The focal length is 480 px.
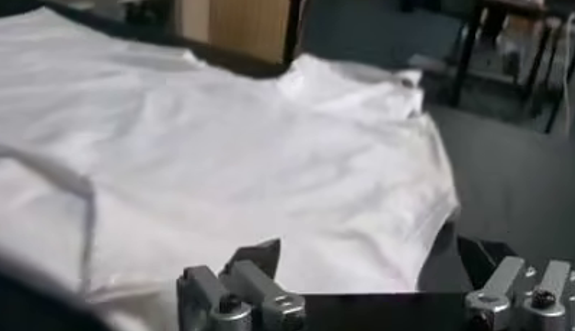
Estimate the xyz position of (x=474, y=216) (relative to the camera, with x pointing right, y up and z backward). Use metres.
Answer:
(0.152, -0.041, -0.375)

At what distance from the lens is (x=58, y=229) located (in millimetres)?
309

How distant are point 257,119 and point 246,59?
190mm

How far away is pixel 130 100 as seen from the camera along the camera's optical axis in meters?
0.484

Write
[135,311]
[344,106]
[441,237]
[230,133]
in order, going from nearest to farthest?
[135,311] → [441,237] → [230,133] → [344,106]

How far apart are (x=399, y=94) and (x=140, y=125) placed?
0.983 ft

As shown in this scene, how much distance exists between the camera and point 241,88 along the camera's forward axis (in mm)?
540

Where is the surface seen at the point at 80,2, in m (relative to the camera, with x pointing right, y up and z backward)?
(-0.405, 0.323, -0.975)

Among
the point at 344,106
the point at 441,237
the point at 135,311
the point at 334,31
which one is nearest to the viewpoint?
the point at 135,311

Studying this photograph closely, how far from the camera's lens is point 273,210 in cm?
35.1

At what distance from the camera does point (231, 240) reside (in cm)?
31.6

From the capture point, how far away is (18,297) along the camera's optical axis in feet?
0.904

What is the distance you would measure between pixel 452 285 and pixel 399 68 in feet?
10.756

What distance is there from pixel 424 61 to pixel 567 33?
2446mm

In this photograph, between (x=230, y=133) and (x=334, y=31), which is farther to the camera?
(x=334, y=31)

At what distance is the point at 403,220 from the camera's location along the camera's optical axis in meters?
0.346

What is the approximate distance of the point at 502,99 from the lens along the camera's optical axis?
3104mm

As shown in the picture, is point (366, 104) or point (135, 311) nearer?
point (135, 311)

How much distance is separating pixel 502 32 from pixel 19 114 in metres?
3.723

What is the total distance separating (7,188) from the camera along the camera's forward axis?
1.108ft

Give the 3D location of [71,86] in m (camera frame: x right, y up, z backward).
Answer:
(-0.213, 0.080, -0.499)

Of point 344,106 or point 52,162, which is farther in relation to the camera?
point 344,106

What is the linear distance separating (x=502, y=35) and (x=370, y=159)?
11.774ft
